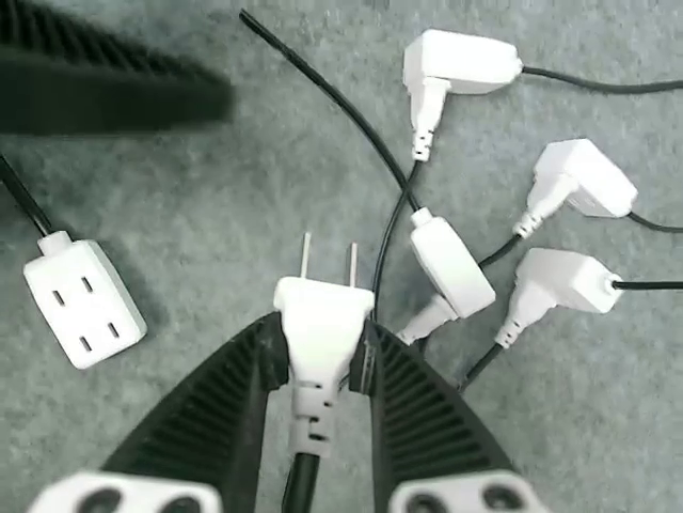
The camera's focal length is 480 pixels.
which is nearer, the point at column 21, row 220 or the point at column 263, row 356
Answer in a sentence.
Looking at the point at column 21, row 220 and the point at column 263, row 356, what sits nearer the lens is the point at column 263, row 356.
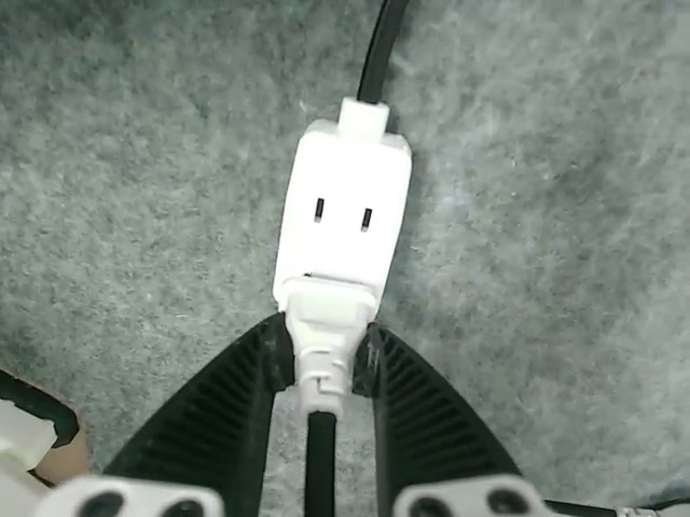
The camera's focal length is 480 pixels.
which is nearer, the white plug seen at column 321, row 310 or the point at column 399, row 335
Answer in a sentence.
Looking at the white plug seen at column 321, row 310 and the point at column 399, row 335, what sits nearer the lens is the white plug seen at column 321, row 310.
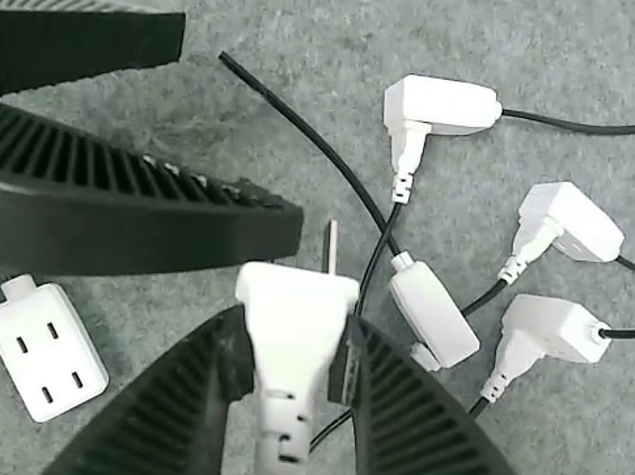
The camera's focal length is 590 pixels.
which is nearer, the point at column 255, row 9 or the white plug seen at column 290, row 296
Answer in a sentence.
Looking at the point at column 255, row 9 and the white plug seen at column 290, row 296, what sits nearer the lens is the white plug seen at column 290, row 296.
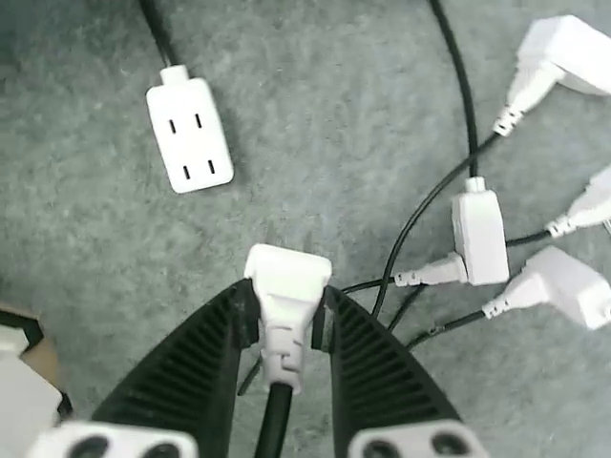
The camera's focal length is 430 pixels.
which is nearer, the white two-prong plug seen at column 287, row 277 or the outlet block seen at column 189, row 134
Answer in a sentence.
Looking at the white two-prong plug seen at column 287, row 277 and the outlet block seen at column 189, row 134, what sits nearer the lens is the white two-prong plug.
